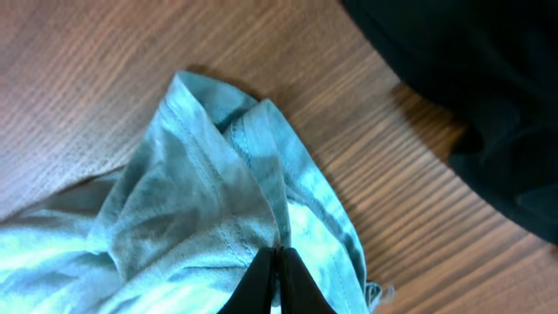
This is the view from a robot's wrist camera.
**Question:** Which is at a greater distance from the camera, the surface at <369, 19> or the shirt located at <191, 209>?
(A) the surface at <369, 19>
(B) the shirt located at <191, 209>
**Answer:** (B)

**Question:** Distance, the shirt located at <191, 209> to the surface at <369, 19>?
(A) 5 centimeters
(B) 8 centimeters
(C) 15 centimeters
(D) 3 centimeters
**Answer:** (C)

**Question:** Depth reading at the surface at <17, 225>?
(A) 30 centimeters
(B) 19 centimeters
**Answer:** (B)

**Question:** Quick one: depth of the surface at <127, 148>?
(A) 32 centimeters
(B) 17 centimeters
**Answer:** (B)

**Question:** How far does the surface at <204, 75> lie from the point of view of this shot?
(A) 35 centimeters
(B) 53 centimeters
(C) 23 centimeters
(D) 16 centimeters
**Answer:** (D)

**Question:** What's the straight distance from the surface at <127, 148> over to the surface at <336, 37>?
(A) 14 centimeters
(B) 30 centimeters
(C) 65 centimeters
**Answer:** (A)

